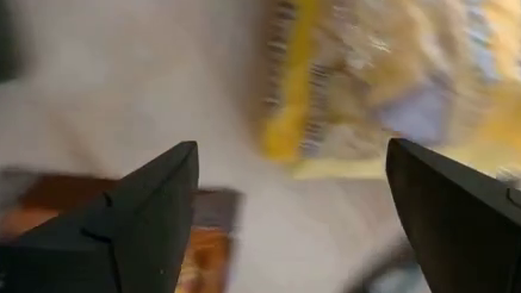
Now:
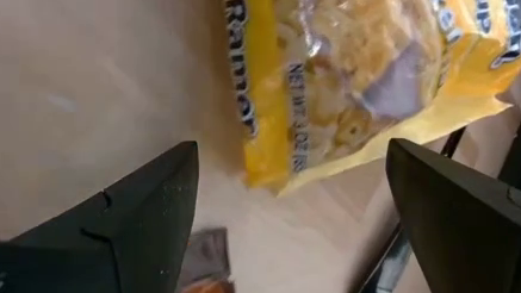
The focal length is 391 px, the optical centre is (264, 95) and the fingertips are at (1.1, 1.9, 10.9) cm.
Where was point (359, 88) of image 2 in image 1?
[377, 101]
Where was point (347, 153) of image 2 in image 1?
[359, 157]
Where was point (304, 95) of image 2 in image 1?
[323, 94]
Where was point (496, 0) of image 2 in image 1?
out of view
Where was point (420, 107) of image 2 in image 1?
[446, 138]
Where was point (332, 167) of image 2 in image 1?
[345, 167]
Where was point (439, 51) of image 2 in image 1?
[472, 89]
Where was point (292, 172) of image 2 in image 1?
[302, 156]
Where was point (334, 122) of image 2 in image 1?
[347, 124]
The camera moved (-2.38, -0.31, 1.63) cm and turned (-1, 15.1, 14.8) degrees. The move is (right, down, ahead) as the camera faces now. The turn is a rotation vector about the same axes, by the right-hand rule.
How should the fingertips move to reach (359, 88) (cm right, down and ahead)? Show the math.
Match in image 1: (377, 101)
Lens distortion: small
With the camera's turn undone = (377, 101) rotated by (1, -15.1, -14.8) degrees = (269, 79)
Shift in x = 269 − 359 = -90 px
Pixels from centre = 269 − 264 = 5 px
Depth = (focal length × move right − pixels from centre × move ahead) ÷ shift = (391 × (-2.38) − 5 × 1.63) ÷ (-90) = (-930.58 − 8.15) ÷ (-90) = -938.73 ÷ (-90) = 10.4 cm
Right of the camera = (x − centre x) × depth ÷ focal length = (359 − 264) × 10.4 ÷ 391 = 2.5 cm
Down from the camera = (y − centre y) × depth ÷ focal length = (88 − 95) × 10.4 ÷ 391 = -0.2 cm
Offset = (right, down, depth) − fingertips = (2.5, -0.2, 10.4) − (1.1, 1.9, 10.9) = (1.4, -2.1, -0.5) cm
Between the fingers? no
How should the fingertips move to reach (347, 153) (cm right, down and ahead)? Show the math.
Match in image 1: (359, 157)
Lens distortion: small
With the camera's turn undone = (359, 157) rotated by (1, -15.1, -14.8) degrees = (266, 136)
Shift in x = 266 − 347 = -81 px
Pixels from centre = 266 − 264 = 2 px
Depth = (focal length × move right − pixels from centre × move ahead) ÷ shift = (391 × (-2.38) − 2 × 1.63) ÷ (-81) = (-930.58 − 3.26) ÷ (-81) = -933.84 ÷ (-81) = 11.5 cm
Right of the camera = (x − centre x) × depth ÷ focal length = (347 − 264) × 11.5 ÷ 391 = 2.4 cm
Down from the camera = (y − centre y) × depth ÷ focal length = (153 − 95) × 11.5 ÷ 391 = 1.7 cm
Offset = (right, down, depth) − fingertips = (2.4, 1.7, 11.5) − (1.1, 1.9, 10.9) = (1.3, -0.2, 0.6) cm
Between the fingers? maybe
